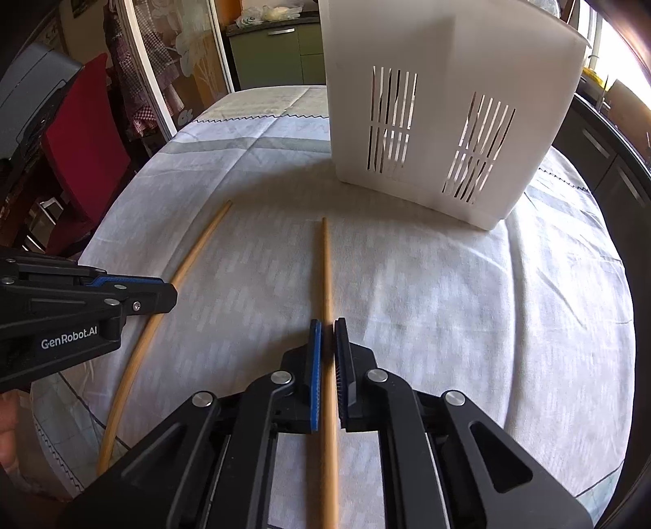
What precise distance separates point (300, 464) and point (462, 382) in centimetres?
9.4

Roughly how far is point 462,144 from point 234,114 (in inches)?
11.60

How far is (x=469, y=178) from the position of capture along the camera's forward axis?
129 millimetres

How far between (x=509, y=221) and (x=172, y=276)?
0.862ft

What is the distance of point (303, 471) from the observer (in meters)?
0.094

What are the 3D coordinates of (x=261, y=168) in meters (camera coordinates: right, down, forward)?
(-0.055, -0.088, 0.204)

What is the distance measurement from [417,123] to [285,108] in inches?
8.72

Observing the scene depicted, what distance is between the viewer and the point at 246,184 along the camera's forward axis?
0.195 metres

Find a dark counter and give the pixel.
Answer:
[610,151]

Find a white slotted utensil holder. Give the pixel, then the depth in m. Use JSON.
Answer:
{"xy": [440, 114], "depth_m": 0.105}

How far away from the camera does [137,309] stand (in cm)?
10.6

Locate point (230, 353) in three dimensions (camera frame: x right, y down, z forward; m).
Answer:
(-0.052, 0.047, 0.127)

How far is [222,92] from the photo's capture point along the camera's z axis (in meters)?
1.051

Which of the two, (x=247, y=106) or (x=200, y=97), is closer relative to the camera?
(x=247, y=106)

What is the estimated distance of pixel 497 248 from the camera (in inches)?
5.90

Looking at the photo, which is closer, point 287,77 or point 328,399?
point 328,399

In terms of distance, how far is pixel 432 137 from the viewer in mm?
120

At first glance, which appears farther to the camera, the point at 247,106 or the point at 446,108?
the point at 247,106

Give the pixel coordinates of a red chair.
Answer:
[86,134]

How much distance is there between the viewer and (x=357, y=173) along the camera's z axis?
0.571 ft
